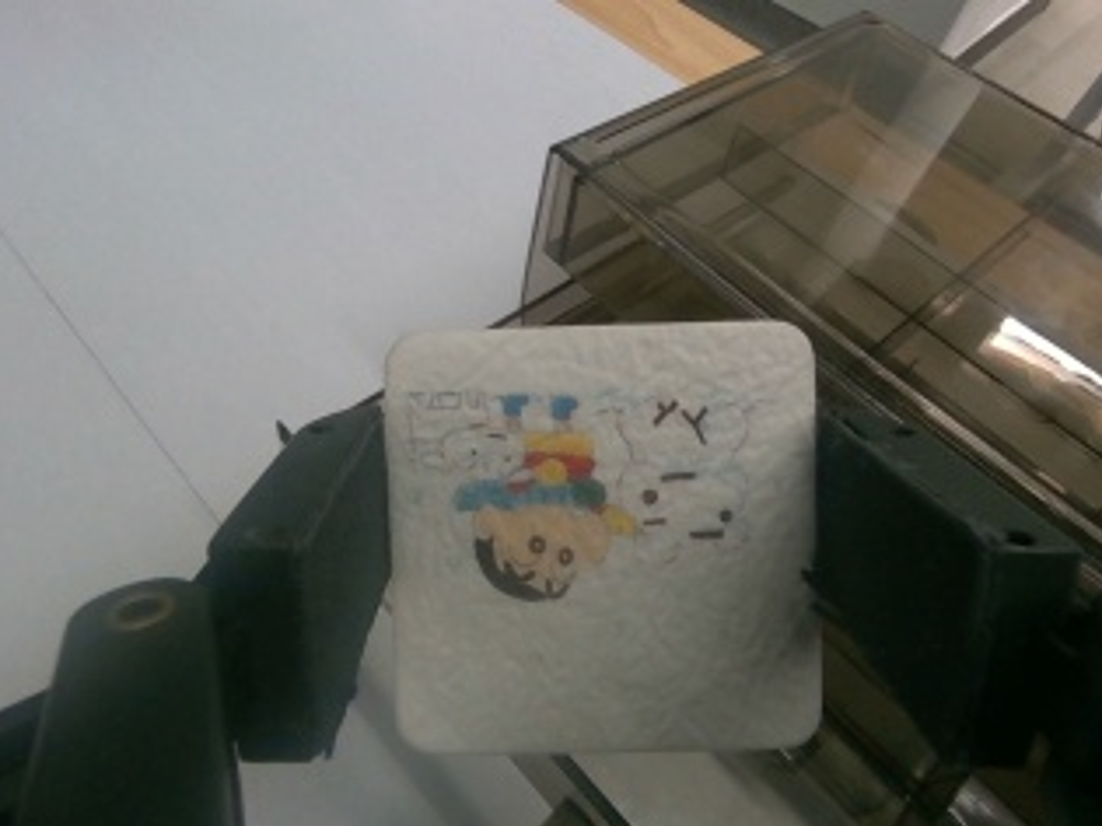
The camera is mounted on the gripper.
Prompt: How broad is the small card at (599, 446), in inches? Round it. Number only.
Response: 2

